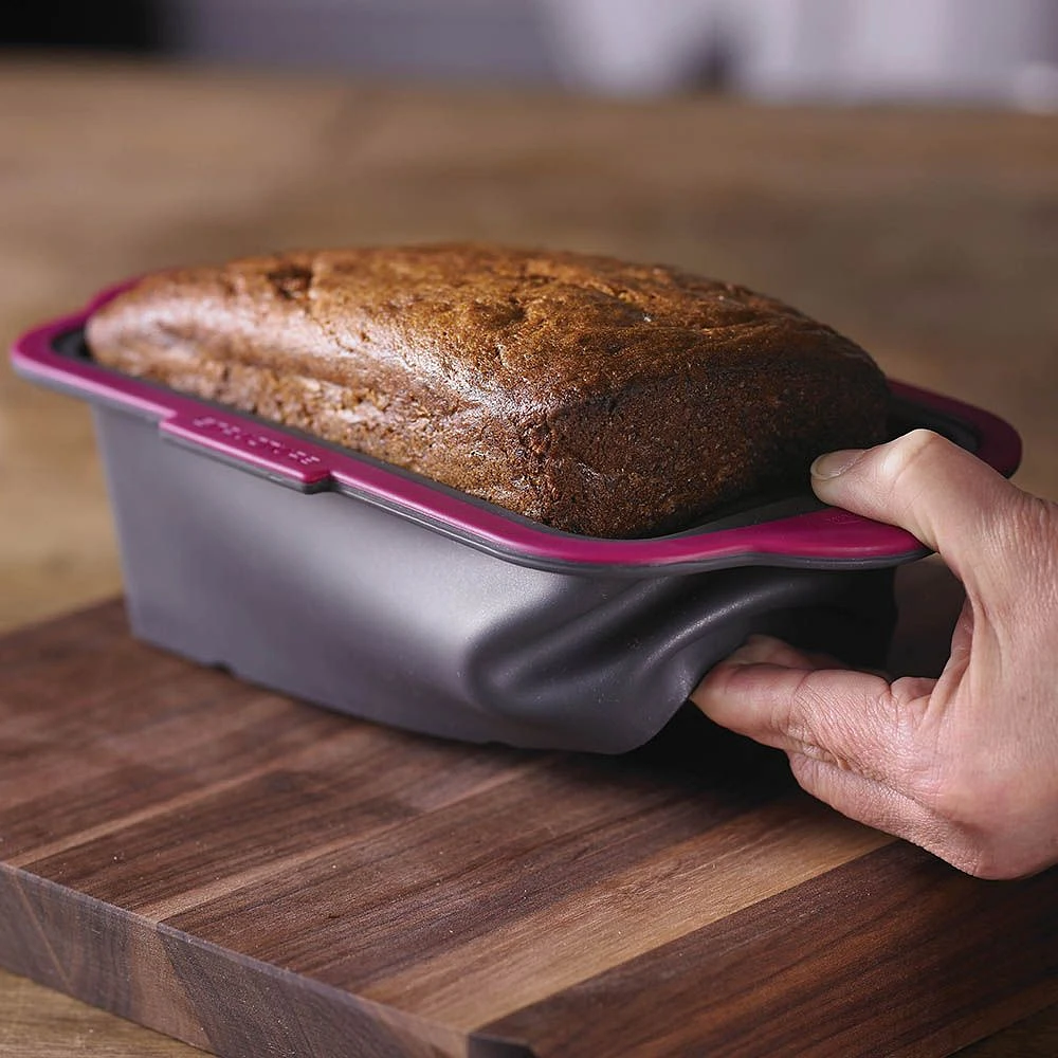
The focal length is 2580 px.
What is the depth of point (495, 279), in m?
0.719
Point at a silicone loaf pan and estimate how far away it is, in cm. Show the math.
Position in the image: (463, 569)
Edge pixels: (115, 517), (893, 621)
Apparent span = √((893 − 115)² + (621 − 517)²) = 785 px
Real span ≈ 21.0 cm
Distance from the camera = focal length × real span ÷ apparent span = 2580 × 21.0 ÷ 785 = 69.0 cm
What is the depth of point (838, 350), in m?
0.688
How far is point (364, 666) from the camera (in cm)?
71.8
